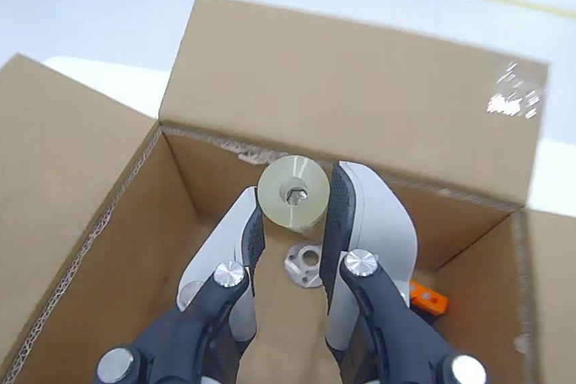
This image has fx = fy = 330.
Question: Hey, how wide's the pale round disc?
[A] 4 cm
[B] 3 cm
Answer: B

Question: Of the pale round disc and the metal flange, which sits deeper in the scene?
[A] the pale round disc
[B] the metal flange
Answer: B

